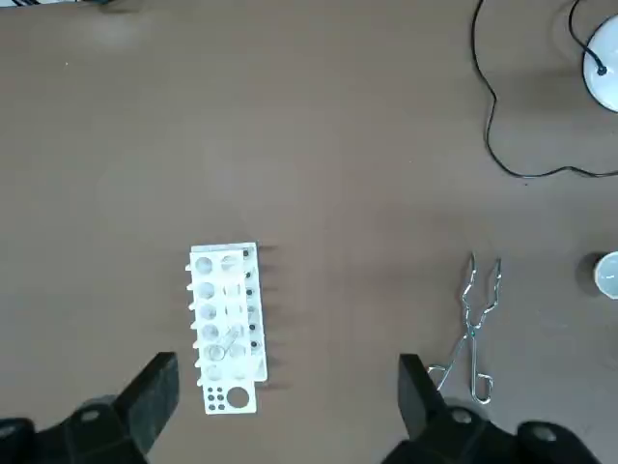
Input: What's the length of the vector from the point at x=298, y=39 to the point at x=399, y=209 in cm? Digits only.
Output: 29.1
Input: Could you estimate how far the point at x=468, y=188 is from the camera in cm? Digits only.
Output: 55.5
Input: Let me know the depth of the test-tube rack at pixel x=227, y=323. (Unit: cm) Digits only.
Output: 49.4
